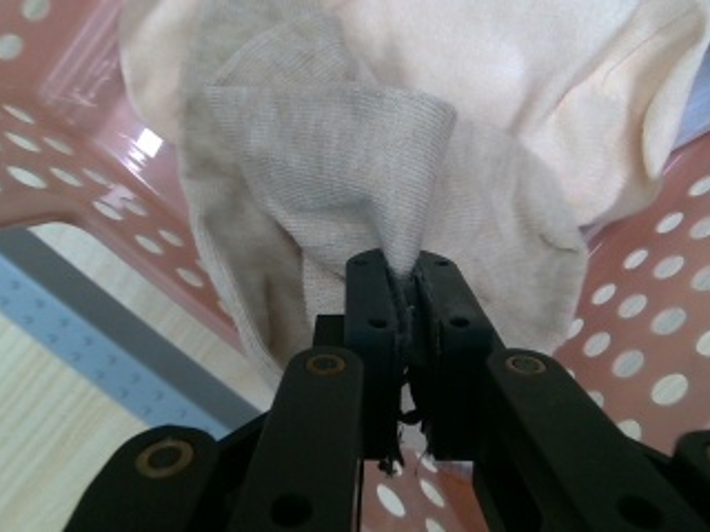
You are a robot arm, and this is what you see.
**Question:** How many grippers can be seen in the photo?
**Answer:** There is one gripper in the photo.

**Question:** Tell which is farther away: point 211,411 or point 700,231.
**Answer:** point 700,231

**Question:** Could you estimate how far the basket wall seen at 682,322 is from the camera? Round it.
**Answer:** 5in

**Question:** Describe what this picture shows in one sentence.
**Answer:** A black gripper pinches a piece of greyish-beige fabric above a pink perforated basket that also holds cream-coloured cloth.

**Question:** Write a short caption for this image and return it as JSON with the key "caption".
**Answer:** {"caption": "A robot gripper grasping soft fabric in a pink laundry basket"}

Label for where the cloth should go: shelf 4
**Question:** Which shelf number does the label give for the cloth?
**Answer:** Shelf 4

